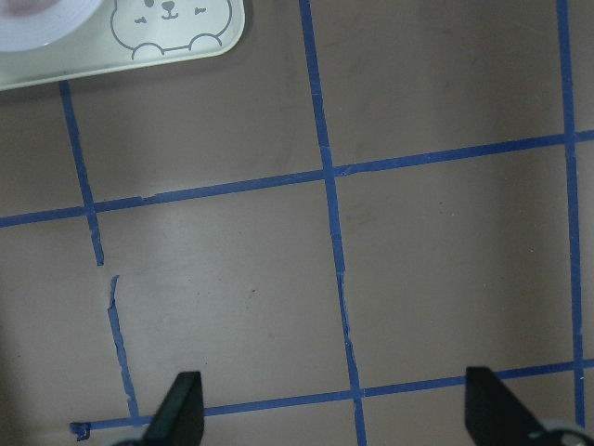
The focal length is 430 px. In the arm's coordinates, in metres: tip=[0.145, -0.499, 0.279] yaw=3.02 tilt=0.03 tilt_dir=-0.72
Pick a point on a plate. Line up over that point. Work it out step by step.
Plate: pixel (32, 23)
Spot straight below the gripper: (317, 253)
Offset right in the image ≈ -0.259 m
Offset up in the image ≈ 0.222 m
Image right, in the arm's axes = (cos(yaw), sin(yaw)) = (cos(3.02), sin(3.02)) = (-0.993, 0.121)
Image up, in the arm's axes = (-sin(yaw), cos(yaw)) = (-0.121, -0.993)
Move = offset right * image right + offset up * image up = -0.259 * (-0.993, 0.121) + 0.222 * (-0.121, -0.993) = (0.230, -0.252) m
New position = tip + move = (0.145, -0.499) + (0.230, -0.252) = (0.375, -0.751) m
Distance to move = sqrt(0.230^2 + (-0.252)^2) = 0.341 m
Lined up to begin with (within 0.02 m)? 0.341 >= 0.02, so no
